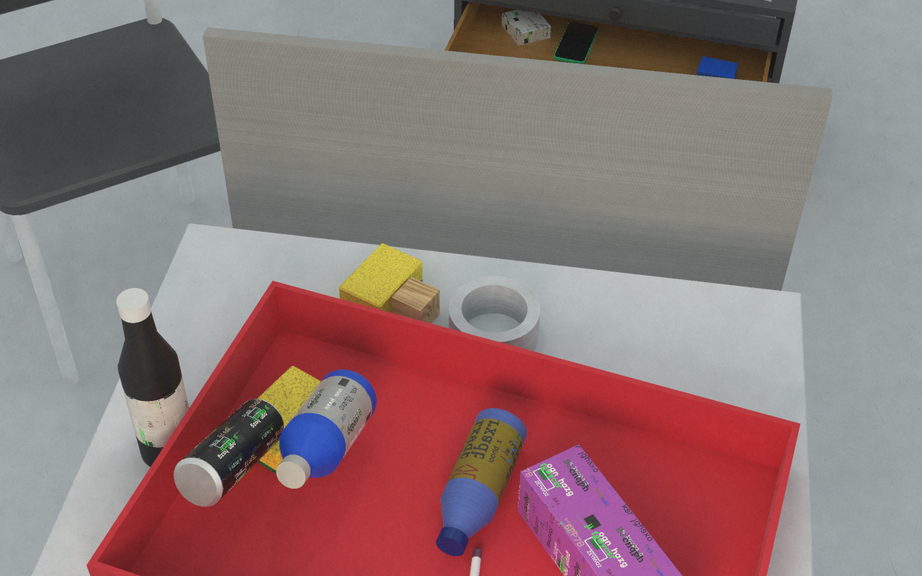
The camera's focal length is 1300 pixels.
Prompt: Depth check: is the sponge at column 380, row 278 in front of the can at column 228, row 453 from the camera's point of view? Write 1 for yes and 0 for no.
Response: 0

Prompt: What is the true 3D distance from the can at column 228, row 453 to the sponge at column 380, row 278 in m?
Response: approx. 0.36m

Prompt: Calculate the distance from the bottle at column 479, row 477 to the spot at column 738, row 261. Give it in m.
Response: approx. 0.65m

